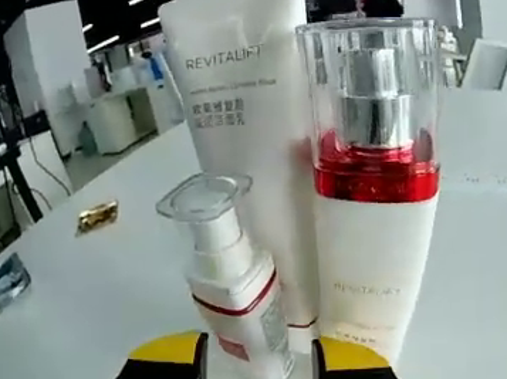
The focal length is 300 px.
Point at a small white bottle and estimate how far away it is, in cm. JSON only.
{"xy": [230, 273], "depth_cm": 9.8}
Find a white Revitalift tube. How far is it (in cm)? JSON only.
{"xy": [230, 31], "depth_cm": 8.5}
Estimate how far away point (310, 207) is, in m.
0.107
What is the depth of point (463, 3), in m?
1.740
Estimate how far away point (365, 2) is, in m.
3.452
